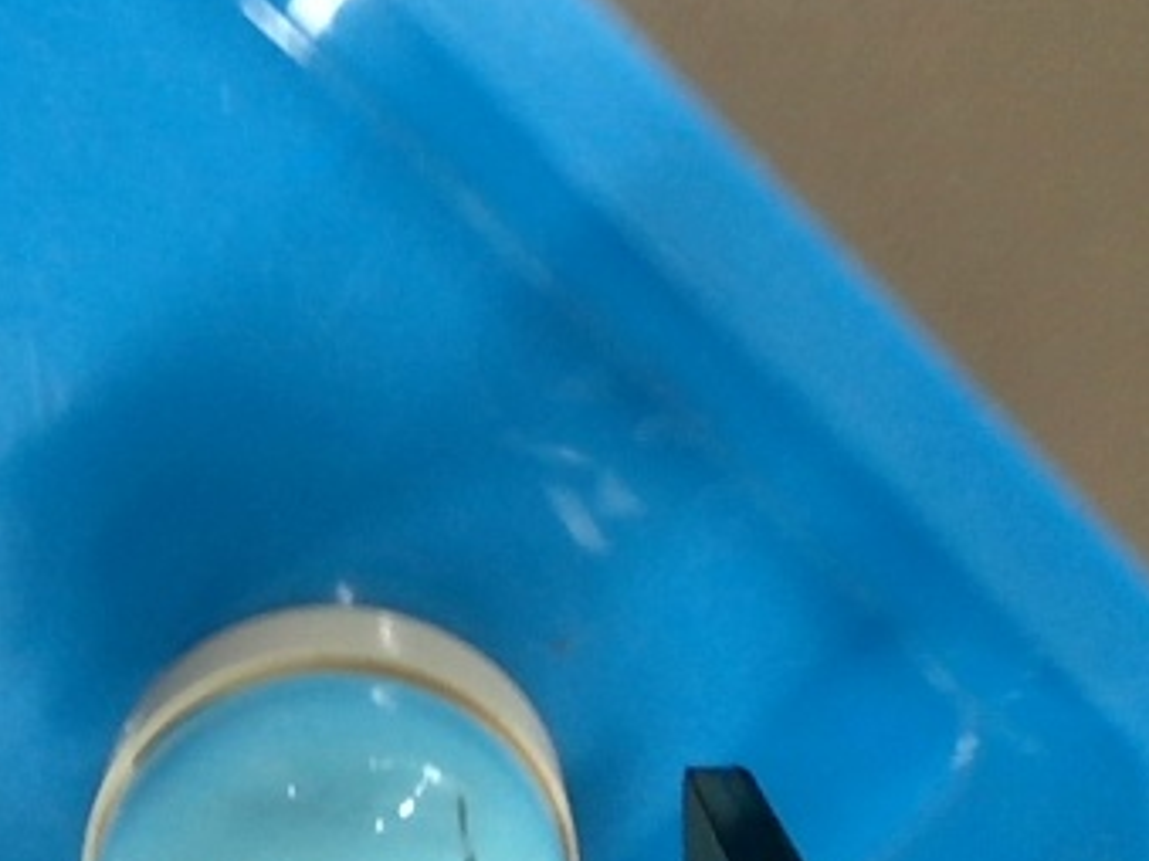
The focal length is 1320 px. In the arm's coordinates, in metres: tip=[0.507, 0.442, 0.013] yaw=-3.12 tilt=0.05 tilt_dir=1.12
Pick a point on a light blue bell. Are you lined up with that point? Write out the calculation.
Light blue bell: pixel (333, 855)
Going straight down, the gripper lands at: (297, 798)
Offset right in the image ≈ 0.006 m
Offset up in the image ≈ 0.003 m
Image right, in the arm's axes = (cos(yaw), sin(yaw)) = (cos(-3.12), sin(-3.12)) = (-1.000, -0.022)
Image up, in the arm's axes = (-sin(yaw), cos(yaw)) = (0.022, -1.000)
Move = offset right × image right + offset up × image up = 0.006 × (-1.000, -0.022) + 0.003 × (0.022, -1.000) = (-0.006, -0.003) m
Target = tip + move = (0.507, 0.442) + (-0.006, -0.003) = (0.501, 0.439) m
Length of the move = √((-0.006)² + (-0.003)²) = 0.007 m
Lined up (within 0.02 m)? 0.007 < 0.02, so yes
